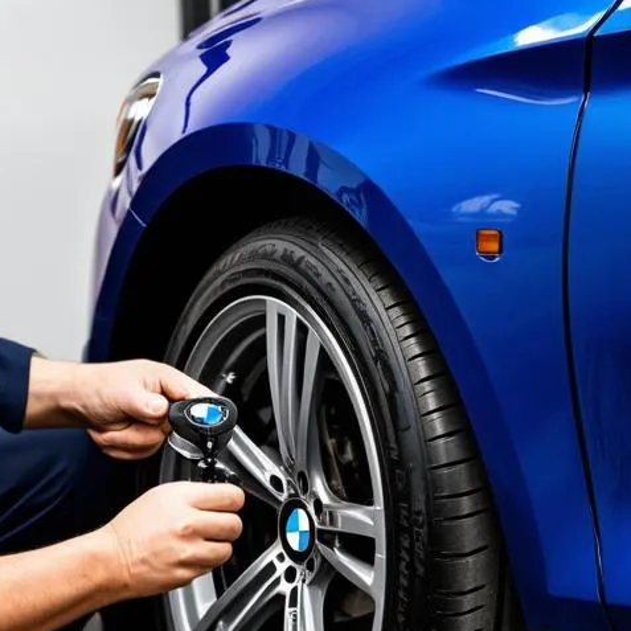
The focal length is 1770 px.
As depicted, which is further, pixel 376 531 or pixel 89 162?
pixel 89 162

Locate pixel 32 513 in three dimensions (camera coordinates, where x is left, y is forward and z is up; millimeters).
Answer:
(329, 2040, -231)

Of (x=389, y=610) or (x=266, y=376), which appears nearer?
(x=389, y=610)

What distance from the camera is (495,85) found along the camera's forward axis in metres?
1.73

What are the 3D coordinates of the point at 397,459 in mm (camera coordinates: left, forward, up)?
(-83, 1789, -146)

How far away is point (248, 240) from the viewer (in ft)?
6.73

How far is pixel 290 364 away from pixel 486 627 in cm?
37

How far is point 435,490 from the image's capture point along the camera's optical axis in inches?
69.3

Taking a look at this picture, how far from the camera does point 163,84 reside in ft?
7.41

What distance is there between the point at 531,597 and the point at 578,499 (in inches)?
4.6

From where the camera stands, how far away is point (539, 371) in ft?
5.49

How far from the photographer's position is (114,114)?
5024mm

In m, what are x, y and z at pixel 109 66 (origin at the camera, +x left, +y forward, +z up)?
(0.59, 5.02, 0.70)

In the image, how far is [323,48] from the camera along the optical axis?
1951 mm

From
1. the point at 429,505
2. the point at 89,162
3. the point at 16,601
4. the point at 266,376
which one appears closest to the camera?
the point at 16,601

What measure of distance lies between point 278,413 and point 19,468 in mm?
322

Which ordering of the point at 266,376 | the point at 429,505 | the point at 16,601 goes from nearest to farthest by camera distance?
1. the point at 16,601
2. the point at 429,505
3. the point at 266,376

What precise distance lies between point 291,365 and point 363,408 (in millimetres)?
139

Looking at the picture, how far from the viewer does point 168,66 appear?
7.49 feet

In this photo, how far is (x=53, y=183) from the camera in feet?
16.2

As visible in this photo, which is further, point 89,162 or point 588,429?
point 89,162

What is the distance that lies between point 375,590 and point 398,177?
422 mm

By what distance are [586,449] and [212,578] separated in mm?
676
